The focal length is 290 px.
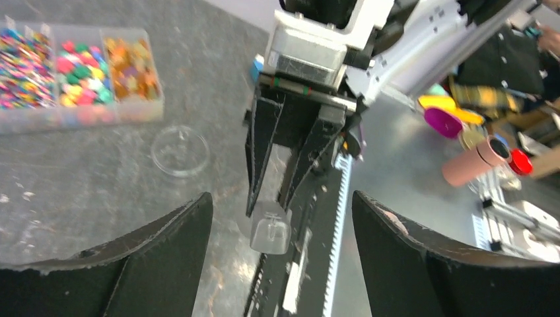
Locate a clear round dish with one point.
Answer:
(179, 150)

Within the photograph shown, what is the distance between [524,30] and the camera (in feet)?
3.101

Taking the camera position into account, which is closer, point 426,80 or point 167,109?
point 167,109

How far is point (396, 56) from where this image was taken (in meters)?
0.454

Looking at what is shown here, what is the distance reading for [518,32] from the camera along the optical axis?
0.925 m

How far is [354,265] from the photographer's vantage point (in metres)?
0.504

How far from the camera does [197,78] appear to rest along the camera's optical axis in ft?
1.927

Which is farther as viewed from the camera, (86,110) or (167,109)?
(167,109)

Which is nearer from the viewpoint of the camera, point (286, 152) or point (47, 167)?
point (47, 167)

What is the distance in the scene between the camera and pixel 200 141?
0.516 m

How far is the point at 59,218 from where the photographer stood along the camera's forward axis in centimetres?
37.9

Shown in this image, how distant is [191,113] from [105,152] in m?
0.160

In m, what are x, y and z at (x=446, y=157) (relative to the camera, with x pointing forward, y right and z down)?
(0.763, 0.436, -0.005)

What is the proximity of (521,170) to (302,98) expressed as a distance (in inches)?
26.88

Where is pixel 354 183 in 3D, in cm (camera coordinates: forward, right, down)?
(59.8, 14.7, 5.1)

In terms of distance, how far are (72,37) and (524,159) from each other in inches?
37.67

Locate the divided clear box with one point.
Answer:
[86, 117]

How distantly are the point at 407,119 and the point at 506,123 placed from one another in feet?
9.339

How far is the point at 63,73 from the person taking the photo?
17.67 inches
